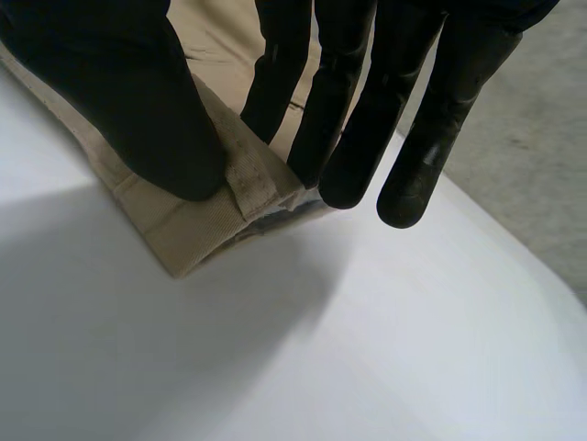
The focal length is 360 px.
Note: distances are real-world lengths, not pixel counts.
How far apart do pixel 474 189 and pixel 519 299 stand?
8.15 inches

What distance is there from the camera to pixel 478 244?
1.703 ft

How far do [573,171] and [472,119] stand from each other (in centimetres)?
16.8

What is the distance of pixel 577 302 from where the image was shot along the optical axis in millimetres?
586

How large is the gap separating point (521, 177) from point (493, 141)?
7.3 centimetres

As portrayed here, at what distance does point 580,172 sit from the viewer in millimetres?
547

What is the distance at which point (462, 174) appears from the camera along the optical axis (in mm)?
614

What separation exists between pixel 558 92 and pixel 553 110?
26mm

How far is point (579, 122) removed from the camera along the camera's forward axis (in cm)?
52.9

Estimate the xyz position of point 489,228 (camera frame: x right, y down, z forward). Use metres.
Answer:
(0.321, 0.017, 0.579)

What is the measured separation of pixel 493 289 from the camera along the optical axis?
45.7 cm

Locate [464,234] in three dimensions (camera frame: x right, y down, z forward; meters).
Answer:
(0.249, 0.025, 0.515)

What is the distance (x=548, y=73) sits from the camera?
526 mm

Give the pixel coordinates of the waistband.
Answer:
[198,234]

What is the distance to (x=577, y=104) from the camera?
1.719ft
